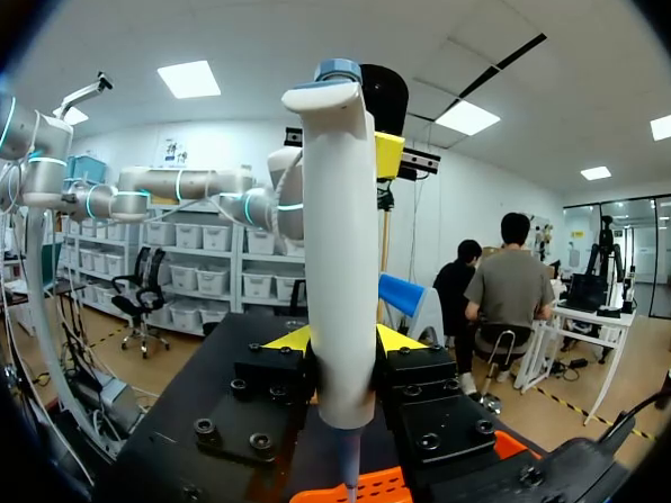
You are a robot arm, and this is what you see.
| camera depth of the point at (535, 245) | 3.39 metres. |
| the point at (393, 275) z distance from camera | 2.90 metres. |
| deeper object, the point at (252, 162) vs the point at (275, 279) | The point at (252, 162). |
